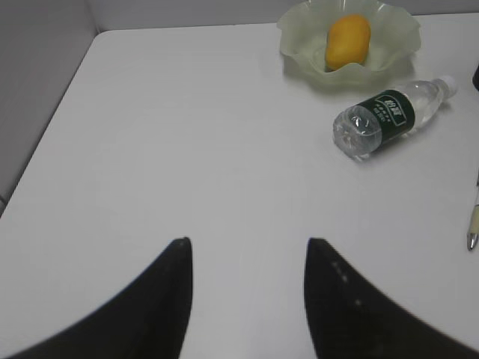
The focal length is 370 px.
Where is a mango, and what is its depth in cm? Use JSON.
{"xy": [349, 34], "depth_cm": 53.8}
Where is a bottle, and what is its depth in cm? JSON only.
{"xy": [400, 110], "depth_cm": 42.3}
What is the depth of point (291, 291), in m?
0.344
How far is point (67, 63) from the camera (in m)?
0.586
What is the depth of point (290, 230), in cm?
38.7
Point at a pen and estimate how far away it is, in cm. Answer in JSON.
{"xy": [473, 235], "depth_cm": 36.2}
